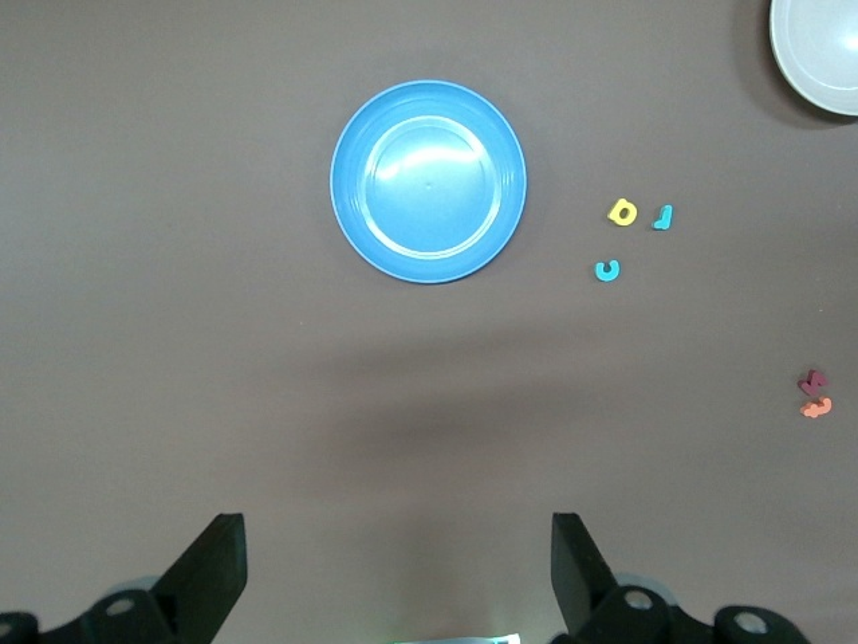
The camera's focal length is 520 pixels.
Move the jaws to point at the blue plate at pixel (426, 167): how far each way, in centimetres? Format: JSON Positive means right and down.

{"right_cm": 0.3, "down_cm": -19.5}

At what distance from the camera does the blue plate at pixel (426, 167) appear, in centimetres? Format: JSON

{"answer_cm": 53.7}

